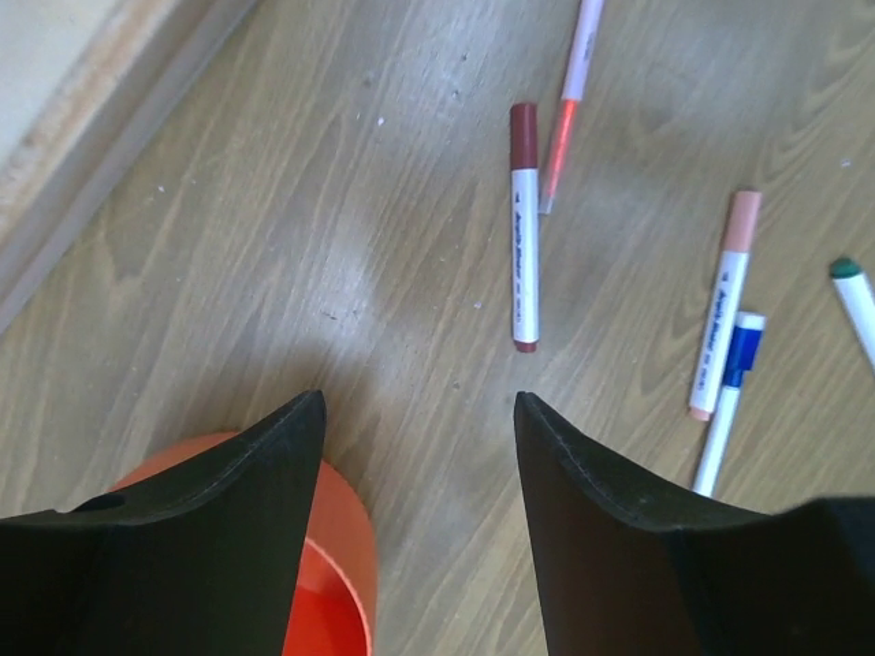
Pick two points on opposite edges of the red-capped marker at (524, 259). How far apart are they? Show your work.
Physical span ≈ 12.3 cm
Endpoints: (523, 103), (525, 351)
Span in the image = sqrt((525 - 523)^2 + (351 - 103)^2) = 248 px
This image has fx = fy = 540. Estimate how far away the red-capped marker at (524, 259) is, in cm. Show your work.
Depth = focal length * physical span / span in the image = 540 * 12.3 / 248 = 26.8 cm
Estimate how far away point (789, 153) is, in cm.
26.9
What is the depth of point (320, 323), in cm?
28.3
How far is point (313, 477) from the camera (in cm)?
13.4
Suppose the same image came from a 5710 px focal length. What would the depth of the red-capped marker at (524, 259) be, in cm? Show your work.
Depth = focal length * physical span / span in the image = 5710 * 12.3 / 248 = 283.2 cm
